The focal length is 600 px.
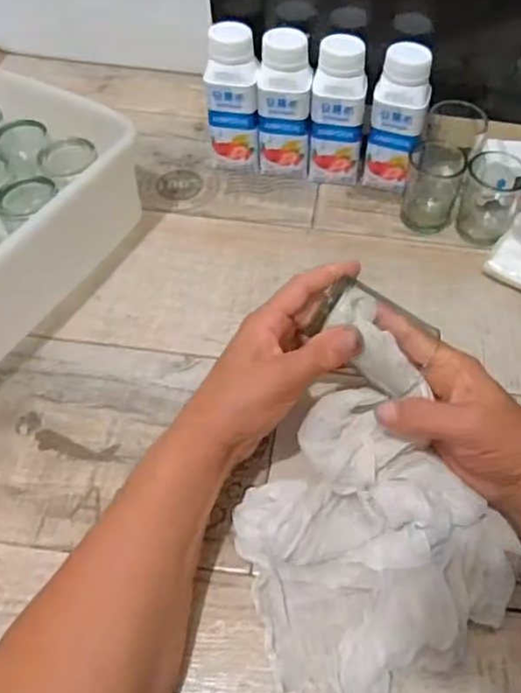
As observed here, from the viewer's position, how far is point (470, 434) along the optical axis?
332mm

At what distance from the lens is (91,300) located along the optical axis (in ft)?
1.698

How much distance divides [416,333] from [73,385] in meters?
0.261

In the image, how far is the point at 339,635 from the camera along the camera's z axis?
36.2 cm

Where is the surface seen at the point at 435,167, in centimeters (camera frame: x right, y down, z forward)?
(17.2, -17.7, 55.7)

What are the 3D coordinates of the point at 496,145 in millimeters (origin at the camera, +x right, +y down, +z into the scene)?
(224, -191, 529)

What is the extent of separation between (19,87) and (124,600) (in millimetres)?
427

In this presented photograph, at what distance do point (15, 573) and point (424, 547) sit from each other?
9.87 inches

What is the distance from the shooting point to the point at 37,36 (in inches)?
27.83

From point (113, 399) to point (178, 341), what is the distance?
6.6 cm

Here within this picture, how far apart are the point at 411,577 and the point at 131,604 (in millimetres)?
155

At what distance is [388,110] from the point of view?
1.635 feet

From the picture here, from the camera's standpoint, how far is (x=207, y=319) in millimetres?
502

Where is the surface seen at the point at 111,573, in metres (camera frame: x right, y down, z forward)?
(-0.074, 0.114, 0.332)

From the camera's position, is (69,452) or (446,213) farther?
(446,213)

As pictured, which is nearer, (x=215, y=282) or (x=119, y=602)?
(x=119, y=602)

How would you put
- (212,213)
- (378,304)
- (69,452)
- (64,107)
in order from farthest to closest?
(212,213) → (64,107) → (69,452) → (378,304)

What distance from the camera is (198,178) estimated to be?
59.3 cm

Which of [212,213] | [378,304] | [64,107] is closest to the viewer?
[378,304]

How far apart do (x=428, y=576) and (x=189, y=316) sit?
0.881ft

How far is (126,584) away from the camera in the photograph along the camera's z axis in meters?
0.332

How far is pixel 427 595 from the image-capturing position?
1.146 ft

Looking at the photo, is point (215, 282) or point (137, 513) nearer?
point (137, 513)
